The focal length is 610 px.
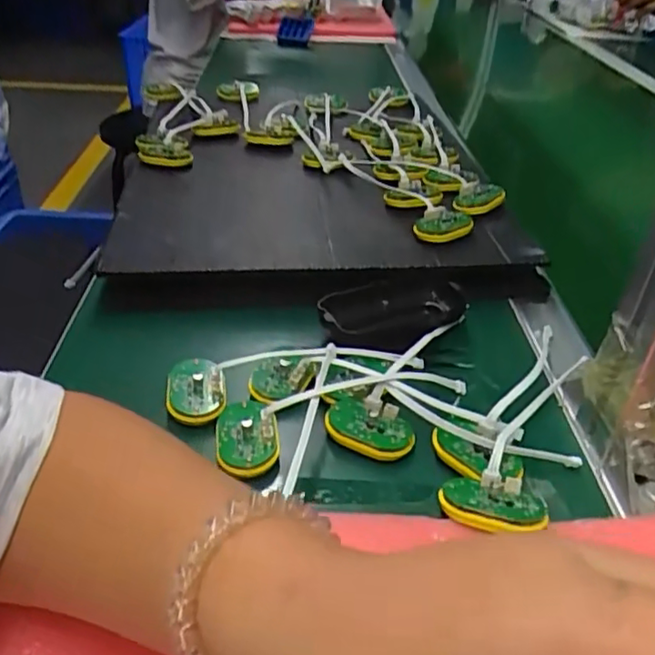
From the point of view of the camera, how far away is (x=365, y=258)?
0.478 meters

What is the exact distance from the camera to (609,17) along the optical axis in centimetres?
112.1

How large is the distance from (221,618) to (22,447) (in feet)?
0.395

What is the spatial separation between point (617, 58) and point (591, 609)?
1444mm

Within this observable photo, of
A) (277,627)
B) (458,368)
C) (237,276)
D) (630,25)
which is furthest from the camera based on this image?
(630,25)

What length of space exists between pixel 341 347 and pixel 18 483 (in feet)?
0.714

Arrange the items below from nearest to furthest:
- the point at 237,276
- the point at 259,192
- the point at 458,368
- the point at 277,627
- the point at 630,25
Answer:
the point at 277,627 < the point at 458,368 < the point at 237,276 < the point at 259,192 < the point at 630,25

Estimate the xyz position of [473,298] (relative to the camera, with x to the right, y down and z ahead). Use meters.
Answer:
(0.119, -0.023, 0.500)

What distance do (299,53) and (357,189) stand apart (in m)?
0.691

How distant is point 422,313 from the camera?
46.9 cm

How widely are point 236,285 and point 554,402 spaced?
0.246m

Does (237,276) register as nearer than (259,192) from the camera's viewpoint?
Yes

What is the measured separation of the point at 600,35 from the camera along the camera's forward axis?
1169 mm

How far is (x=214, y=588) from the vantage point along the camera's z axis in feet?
0.557

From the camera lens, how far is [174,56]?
166.6 centimetres

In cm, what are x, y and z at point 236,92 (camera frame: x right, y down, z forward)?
(-12.9, -33.2, 86.7)

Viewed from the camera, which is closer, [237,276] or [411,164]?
[237,276]

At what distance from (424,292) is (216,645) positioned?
0.351 metres

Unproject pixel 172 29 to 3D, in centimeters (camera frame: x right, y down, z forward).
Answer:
(-41.1, -78.9, 162.4)

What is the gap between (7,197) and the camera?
1786 mm

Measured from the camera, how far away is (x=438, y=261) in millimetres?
493

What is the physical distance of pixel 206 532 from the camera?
6.94 inches

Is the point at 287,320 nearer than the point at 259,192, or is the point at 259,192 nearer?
the point at 287,320
